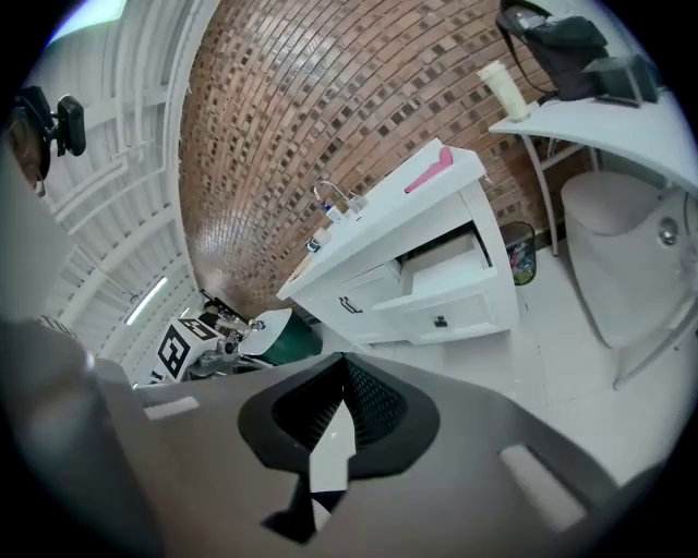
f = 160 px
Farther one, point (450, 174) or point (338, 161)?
point (338, 161)
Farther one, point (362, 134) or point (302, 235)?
point (302, 235)
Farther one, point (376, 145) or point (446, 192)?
point (376, 145)
